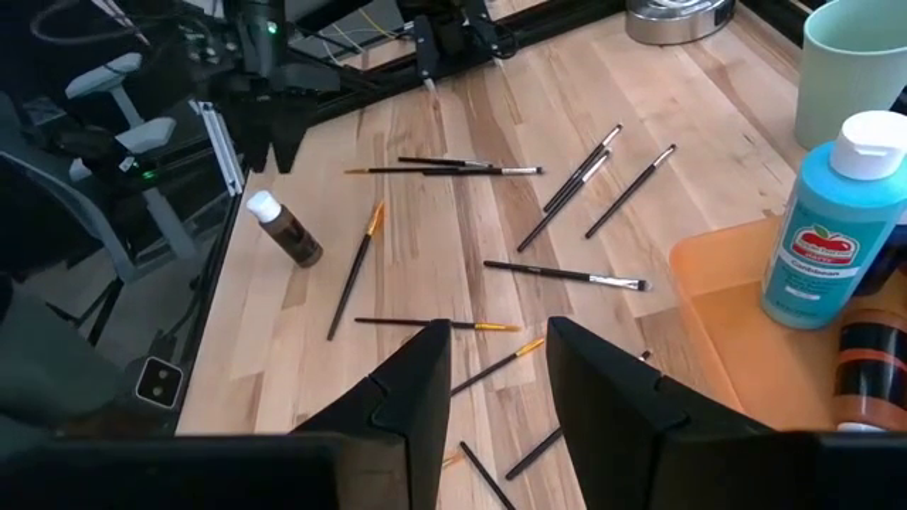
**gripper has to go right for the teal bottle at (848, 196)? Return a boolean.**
true

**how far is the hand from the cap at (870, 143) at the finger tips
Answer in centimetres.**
It's 22.3 cm.

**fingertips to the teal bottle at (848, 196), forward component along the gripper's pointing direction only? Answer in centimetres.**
That'd be 13.2 cm.

